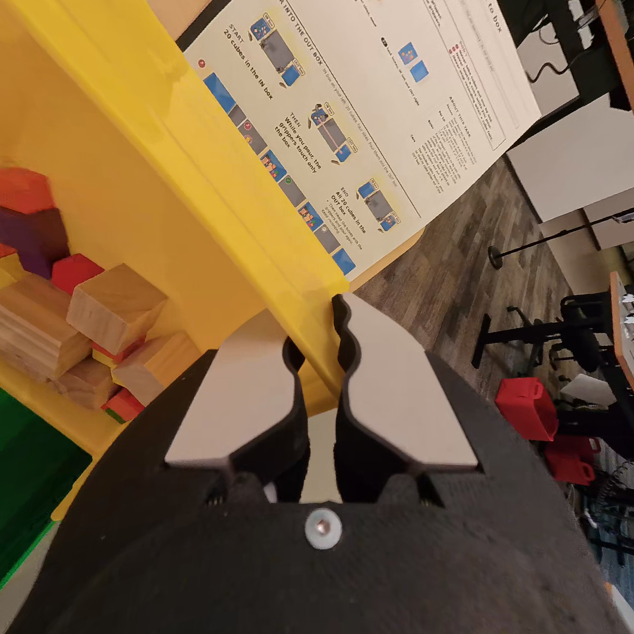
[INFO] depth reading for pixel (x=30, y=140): 17 cm
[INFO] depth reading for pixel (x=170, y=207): 18 cm
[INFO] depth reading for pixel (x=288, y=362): 9 cm
